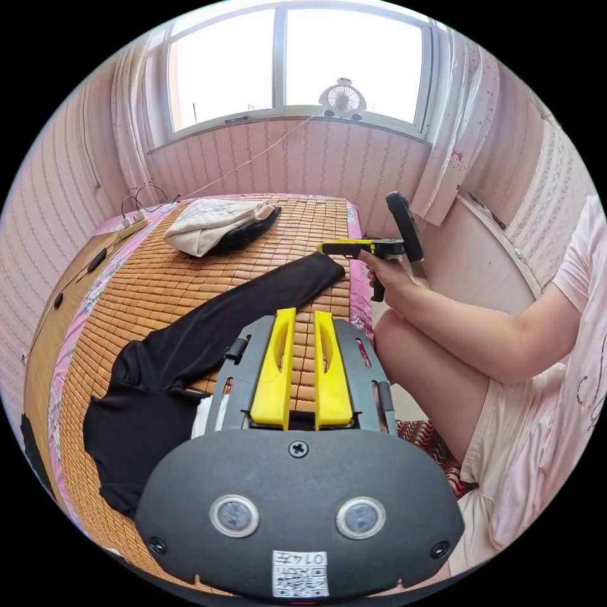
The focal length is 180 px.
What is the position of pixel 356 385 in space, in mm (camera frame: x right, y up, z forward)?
(21, -32, 71)

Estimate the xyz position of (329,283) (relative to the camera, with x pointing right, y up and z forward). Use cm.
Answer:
(4.8, 5.4, 36.2)

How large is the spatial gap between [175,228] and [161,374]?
0.386 meters

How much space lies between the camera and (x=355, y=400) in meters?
0.065

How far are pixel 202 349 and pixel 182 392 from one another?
0.083m

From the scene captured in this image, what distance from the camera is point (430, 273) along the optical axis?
120.8 centimetres

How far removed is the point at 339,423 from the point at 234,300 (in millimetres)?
323

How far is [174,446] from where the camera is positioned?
17.4 centimetres

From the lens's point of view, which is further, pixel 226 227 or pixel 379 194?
pixel 379 194

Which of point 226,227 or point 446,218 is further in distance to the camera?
point 446,218

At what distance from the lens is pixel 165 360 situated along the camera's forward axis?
25.5cm

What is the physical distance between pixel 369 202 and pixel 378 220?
0.608ft

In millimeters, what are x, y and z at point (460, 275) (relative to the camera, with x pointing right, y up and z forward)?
(980, 215, 866)

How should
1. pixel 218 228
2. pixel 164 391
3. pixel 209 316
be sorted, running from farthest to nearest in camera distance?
pixel 218 228 > pixel 209 316 > pixel 164 391

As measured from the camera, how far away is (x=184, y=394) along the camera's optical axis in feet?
0.722

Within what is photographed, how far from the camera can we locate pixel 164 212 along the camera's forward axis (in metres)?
0.607

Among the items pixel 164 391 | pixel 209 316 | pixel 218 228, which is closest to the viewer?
pixel 164 391

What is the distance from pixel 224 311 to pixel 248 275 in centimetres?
9.8

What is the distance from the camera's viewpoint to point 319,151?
0.919 meters

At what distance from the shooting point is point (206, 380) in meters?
0.249

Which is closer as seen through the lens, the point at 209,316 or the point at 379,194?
the point at 209,316

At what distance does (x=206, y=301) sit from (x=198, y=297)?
0.026 m

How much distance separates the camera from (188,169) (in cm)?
100.6
